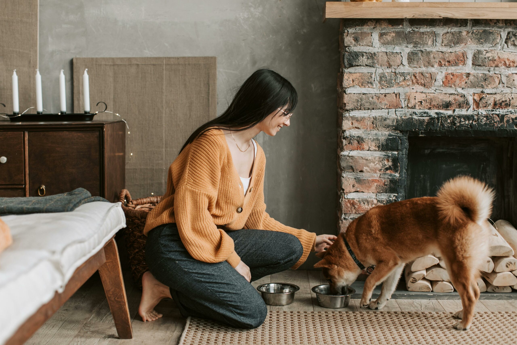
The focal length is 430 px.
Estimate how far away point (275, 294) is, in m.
1.96
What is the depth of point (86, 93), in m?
2.18
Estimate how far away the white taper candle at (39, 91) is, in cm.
220.7
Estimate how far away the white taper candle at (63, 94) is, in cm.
221.7
